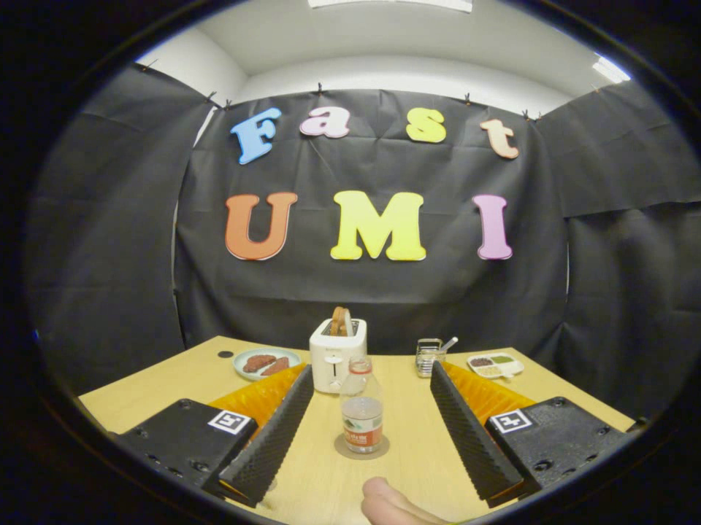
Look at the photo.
**Question:** Estimate the distance from the camera to the surface at column 279, row 267.
**Answer:** approx. 0.852 metres

**Question:** Please compare the surface at column 300, row 100 and the surface at column 567, row 300 and say which is nearer to the camera.
**Answer:** the surface at column 567, row 300

**Question:** Tell me the distance from the viewpoint to the surface at column 385, row 118.
**Answer:** approx. 0.904 metres

**Question:** depth from camera for the surface at column 368, row 189
**Answer:** approx. 0.874 metres

**Question:** Straight-line distance, the surface at column 567, row 300 to the surface at column 172, row 232?
**Answer:** approx. 1.873 metres

**Question:** Determine the distance from the surface at column 385, row 118 to the surface at column 300, row 100.
**Answer:** approx. 0.476 metres

